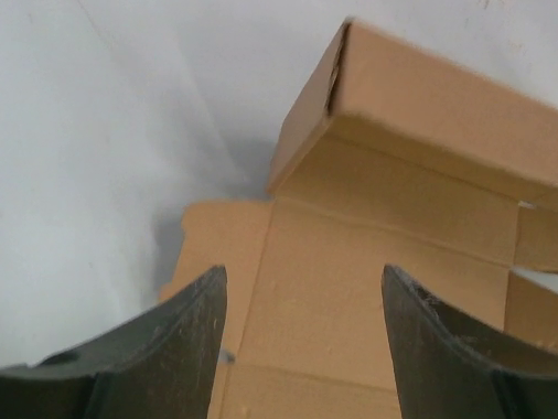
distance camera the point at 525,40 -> 15.8 inches
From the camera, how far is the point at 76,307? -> 8.8 inches
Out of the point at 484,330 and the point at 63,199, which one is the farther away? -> the point at 63,199
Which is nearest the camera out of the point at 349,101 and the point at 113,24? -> the point at 349,101
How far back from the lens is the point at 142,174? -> 10.1 inches
